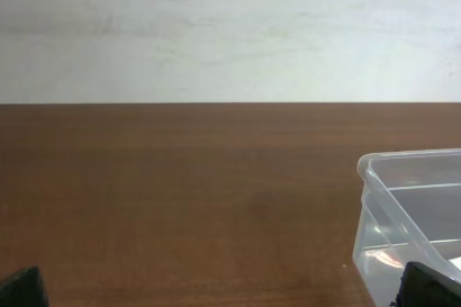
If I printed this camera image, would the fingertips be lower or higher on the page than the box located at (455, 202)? lower
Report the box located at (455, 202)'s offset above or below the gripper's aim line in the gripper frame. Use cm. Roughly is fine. down 12
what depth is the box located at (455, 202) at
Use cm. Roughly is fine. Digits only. 35
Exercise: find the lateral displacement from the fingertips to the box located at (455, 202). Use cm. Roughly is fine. right 22
